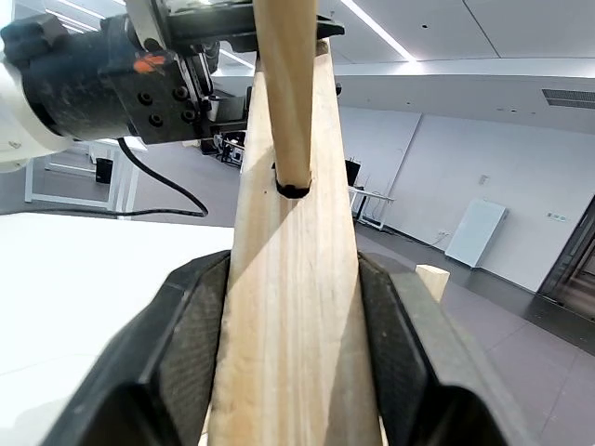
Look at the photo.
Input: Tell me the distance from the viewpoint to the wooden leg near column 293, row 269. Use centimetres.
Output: 8.5
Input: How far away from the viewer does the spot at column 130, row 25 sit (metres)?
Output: 0.136
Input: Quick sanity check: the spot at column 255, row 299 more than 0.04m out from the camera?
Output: Yes
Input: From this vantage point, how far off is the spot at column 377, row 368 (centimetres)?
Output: 7.2
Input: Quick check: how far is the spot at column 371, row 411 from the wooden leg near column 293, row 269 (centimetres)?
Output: 4.1
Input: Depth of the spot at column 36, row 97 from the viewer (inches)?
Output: 6.1
